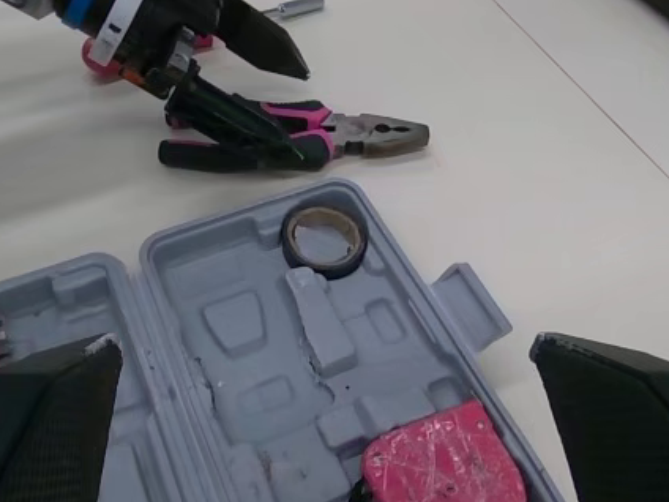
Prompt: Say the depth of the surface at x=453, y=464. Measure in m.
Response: Roughly 0.243 meters.

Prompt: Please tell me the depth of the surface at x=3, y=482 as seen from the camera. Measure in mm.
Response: Depth: 57 millimeters.

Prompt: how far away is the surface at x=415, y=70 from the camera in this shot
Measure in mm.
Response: It's about 423 millimeters away.

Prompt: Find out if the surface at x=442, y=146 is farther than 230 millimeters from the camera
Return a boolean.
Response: True

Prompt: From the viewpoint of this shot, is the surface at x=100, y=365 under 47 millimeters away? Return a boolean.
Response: False

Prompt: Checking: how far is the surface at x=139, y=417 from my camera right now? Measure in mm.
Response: Approximately 257 millimeters.

